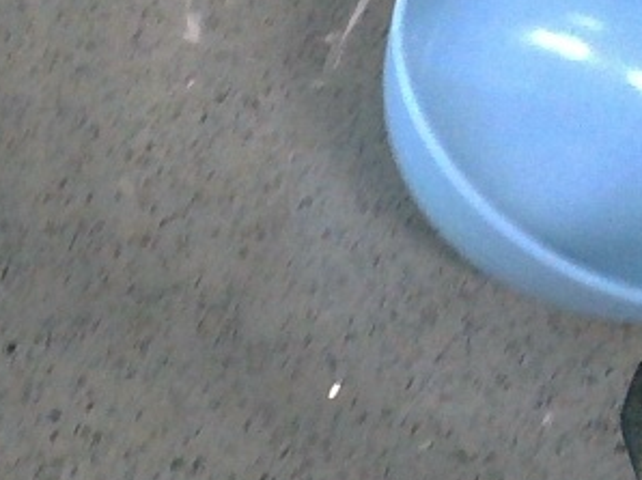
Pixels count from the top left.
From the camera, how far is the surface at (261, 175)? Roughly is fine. 27 centimetres
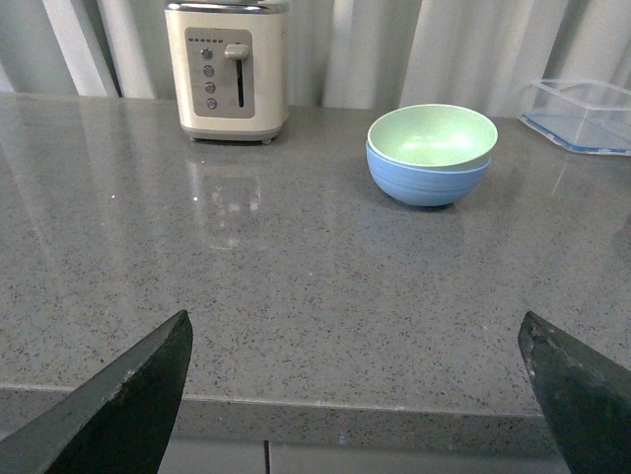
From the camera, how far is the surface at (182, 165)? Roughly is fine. 52 centimetres
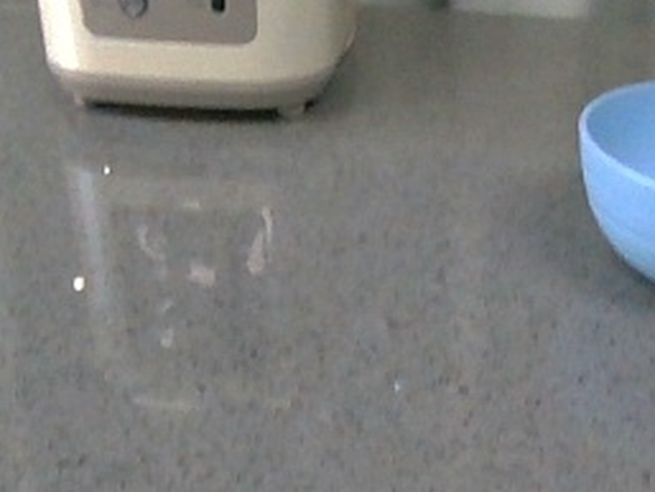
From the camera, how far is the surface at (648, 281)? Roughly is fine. 40 centimetres
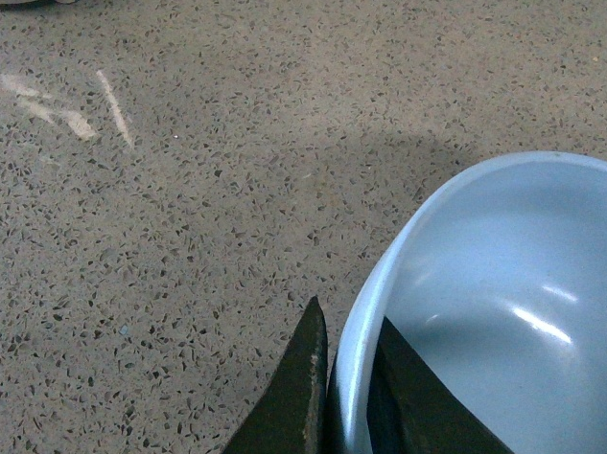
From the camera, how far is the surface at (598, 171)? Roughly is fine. 10 centimetres
